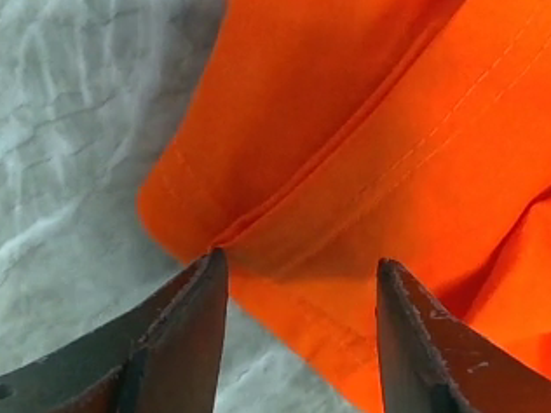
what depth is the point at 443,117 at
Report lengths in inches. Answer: 5.5 in or so.
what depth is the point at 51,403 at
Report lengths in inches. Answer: 2.9 in or so.
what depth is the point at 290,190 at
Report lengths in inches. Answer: 5.9 in or so.
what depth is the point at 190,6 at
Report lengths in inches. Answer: 5.5 in or so.
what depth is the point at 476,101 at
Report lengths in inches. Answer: 5.5 in or so.
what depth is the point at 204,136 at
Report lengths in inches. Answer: 5.7 in or so.
